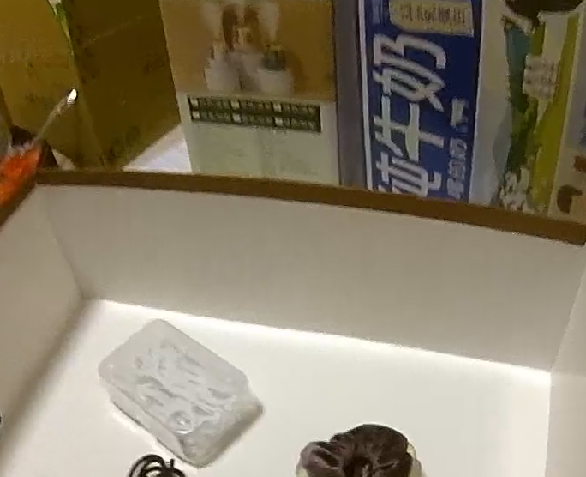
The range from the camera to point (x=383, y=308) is 37.9 centimetres.
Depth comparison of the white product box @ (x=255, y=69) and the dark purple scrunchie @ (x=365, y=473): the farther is the white product box.
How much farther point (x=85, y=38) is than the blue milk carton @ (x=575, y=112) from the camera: 72.1 centimetres.
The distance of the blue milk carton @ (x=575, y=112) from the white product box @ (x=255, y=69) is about 23.0 centimetres.
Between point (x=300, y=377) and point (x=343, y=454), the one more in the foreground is point (x=343, y=454).
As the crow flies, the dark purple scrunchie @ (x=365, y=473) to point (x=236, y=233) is 15.7 centimetres.
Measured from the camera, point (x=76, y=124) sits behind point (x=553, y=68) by 80.6 centimetres.
